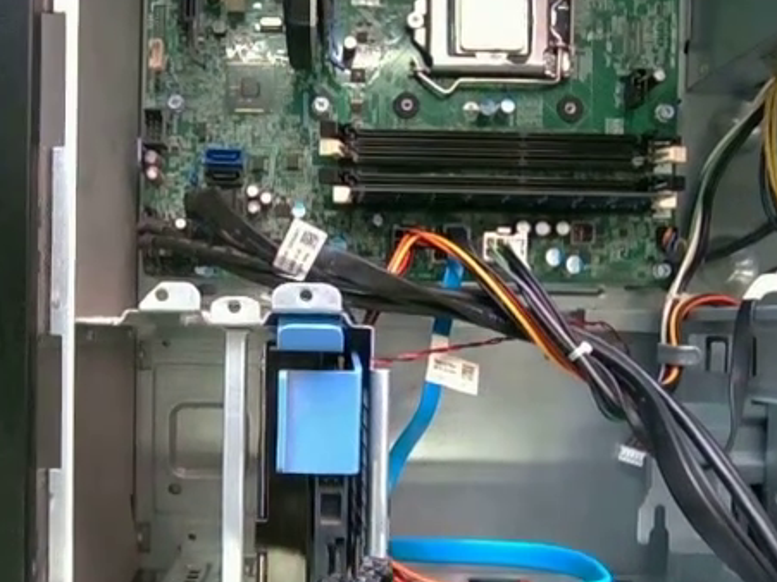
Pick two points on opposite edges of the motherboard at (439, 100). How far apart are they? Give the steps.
True size: about 24.3 cm
Edge pixels: (145, 100), (677, 100)
Size in the image = 677 - 145 = 532 px
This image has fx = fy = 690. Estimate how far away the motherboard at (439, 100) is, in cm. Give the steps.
Distance from the camera = focal length * true size / size in the image = 690 * 24.3 / 532 = 31.5 cm
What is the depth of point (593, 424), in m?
0.331
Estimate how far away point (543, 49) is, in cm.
30.5
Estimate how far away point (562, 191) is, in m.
0.280
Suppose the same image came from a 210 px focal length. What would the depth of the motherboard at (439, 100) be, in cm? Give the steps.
Distance from the camera = focal length * true size / size in the image = 210 * 24.3 / 532 = 9.6 cm
